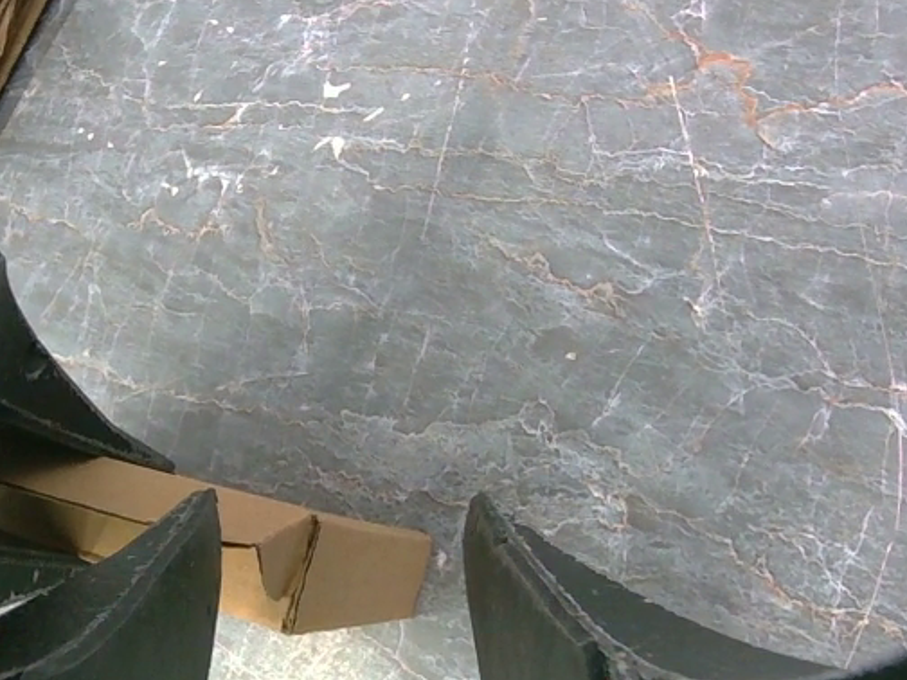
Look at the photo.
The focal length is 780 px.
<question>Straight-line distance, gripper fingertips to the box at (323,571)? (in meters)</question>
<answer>0.029 m</answer>
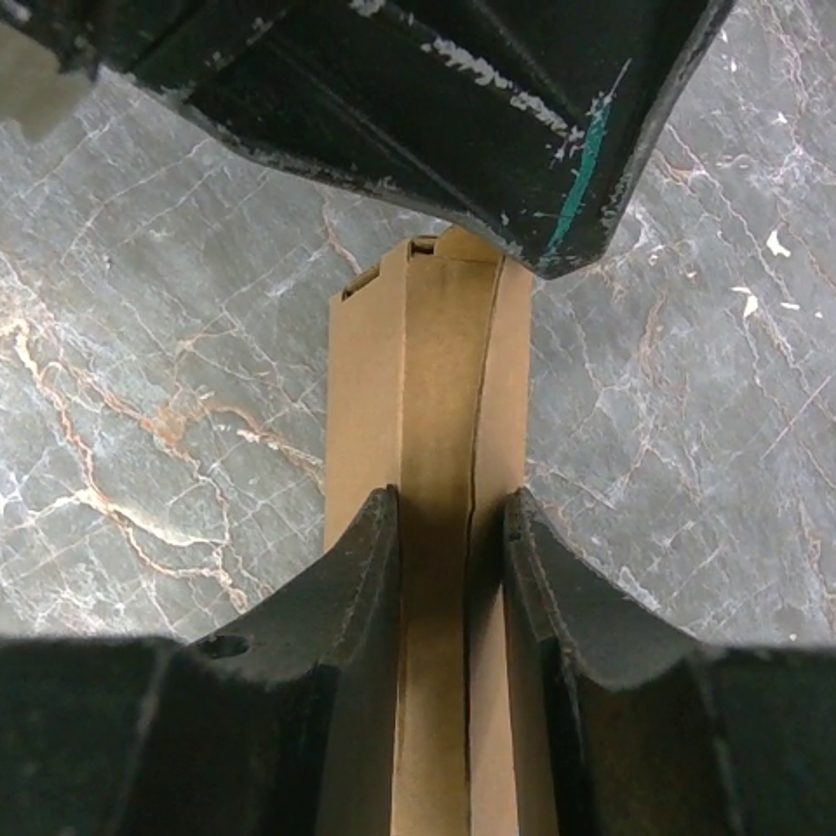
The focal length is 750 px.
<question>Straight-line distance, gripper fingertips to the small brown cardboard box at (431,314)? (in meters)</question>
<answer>0.038 m</answer>
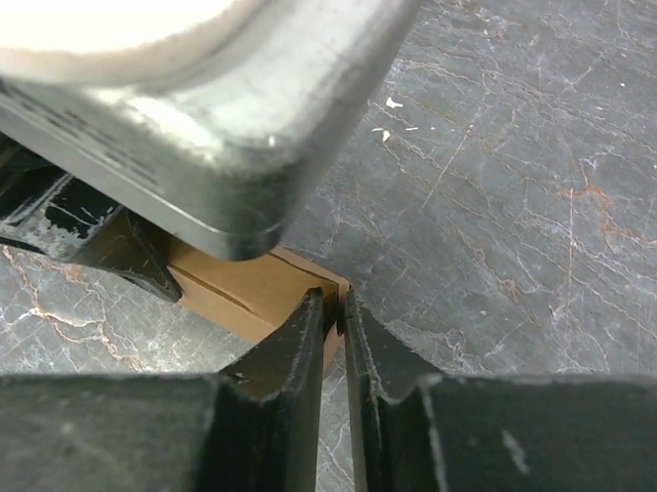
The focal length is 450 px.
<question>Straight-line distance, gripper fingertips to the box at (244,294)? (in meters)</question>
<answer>0.032 m</answer>
